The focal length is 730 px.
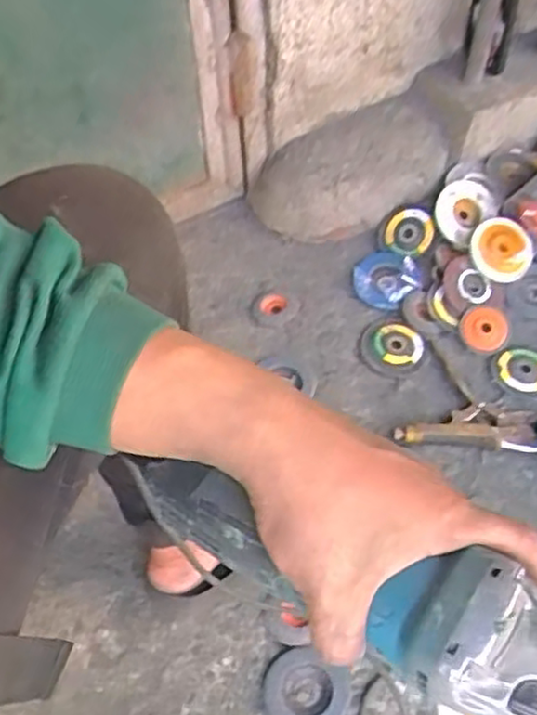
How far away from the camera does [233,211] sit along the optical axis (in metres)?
1.154

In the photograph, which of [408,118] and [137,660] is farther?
[408,118]

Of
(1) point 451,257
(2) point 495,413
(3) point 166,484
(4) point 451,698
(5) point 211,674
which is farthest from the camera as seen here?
(1) point 451,257

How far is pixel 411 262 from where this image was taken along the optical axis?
42.85 inches

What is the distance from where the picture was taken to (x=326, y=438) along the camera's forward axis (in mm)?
301

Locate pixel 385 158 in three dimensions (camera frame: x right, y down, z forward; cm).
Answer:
(17.7, -29.7, 111.6)

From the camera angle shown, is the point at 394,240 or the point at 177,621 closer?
the point at 177,621

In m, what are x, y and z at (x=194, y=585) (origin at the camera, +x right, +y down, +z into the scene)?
(-0.078, 0.241, 0.750)

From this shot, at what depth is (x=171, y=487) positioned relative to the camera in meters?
0.377

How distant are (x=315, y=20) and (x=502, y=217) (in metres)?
0.376

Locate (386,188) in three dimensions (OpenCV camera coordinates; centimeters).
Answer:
(17.9, -25.5, 112.0)

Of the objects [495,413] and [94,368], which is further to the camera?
[495,413]

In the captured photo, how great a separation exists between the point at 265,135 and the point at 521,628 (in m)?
0.930

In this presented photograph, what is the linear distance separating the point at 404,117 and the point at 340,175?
14.8cm

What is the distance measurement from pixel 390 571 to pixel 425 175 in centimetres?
92.1

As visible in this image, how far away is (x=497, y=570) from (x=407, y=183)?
35.62 inches

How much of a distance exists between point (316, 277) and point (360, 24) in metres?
0.345

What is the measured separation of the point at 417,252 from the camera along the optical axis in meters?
1.093

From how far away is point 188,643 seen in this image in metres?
0.798

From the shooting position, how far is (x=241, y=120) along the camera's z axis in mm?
1075

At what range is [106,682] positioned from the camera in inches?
30.61

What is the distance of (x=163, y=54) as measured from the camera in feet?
3.141

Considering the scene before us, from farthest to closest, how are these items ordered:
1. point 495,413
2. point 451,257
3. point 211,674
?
point 451,257 > point 495,413 > point 211,674
